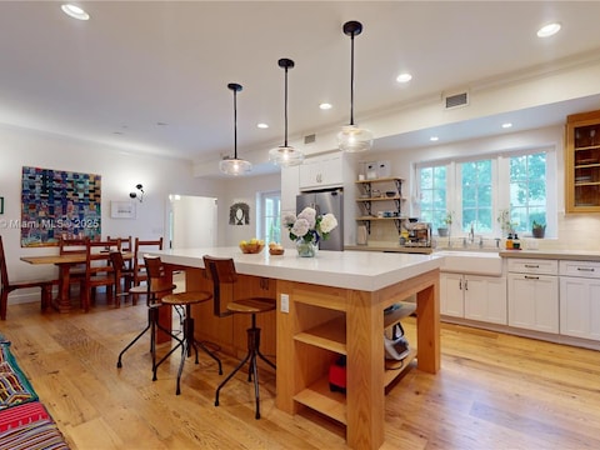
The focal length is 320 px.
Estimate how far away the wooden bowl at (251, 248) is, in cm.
292.2
